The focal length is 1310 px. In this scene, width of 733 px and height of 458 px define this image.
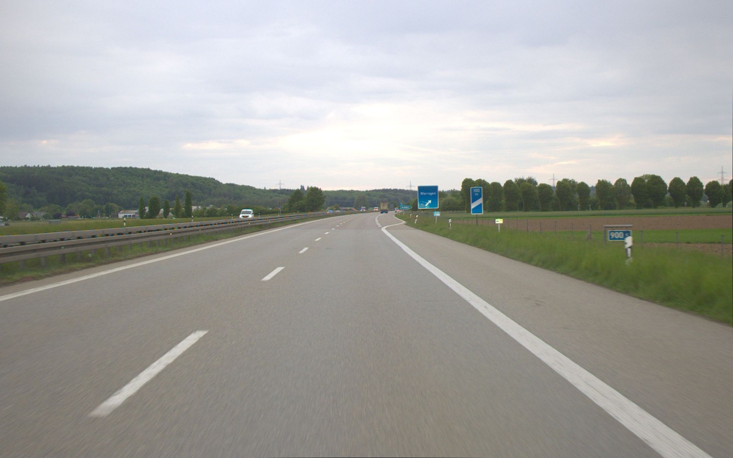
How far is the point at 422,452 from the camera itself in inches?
319

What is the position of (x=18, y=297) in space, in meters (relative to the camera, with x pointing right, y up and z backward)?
(-5.54, -1.16, -20.97)

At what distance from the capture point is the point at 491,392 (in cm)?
1071

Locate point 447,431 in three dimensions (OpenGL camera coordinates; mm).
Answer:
(565, -1391, -8834)

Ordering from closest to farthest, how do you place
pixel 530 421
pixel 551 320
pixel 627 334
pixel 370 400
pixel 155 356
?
1. pixel 530 421
2. pixel 370 400
3. pixel 155 356
4. pixel 627 334
5. pixel 551 320

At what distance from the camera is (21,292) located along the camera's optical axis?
72.5 feet

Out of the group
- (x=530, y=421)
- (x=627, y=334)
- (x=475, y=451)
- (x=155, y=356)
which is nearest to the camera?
(x=475, y=451)

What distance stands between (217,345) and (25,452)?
20.3 ft

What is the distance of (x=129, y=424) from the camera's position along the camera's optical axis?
8969 mm

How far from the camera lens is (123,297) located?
2122cm

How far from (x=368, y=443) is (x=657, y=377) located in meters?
4.29

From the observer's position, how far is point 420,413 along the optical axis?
31.7 feet

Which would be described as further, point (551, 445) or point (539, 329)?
point (539, 329)

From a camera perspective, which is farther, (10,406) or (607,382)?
(607,382)

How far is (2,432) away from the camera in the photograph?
8.58 m

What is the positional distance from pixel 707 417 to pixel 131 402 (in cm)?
429

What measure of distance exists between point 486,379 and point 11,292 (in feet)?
41.4

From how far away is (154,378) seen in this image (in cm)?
1137

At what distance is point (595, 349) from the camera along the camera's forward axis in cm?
1399

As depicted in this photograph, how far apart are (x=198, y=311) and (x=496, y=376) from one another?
770cm

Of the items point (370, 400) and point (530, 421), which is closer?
point (530, 421)

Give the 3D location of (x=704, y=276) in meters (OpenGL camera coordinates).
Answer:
(5.41, -0.82, -20.76)

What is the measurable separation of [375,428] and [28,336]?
7.06 m
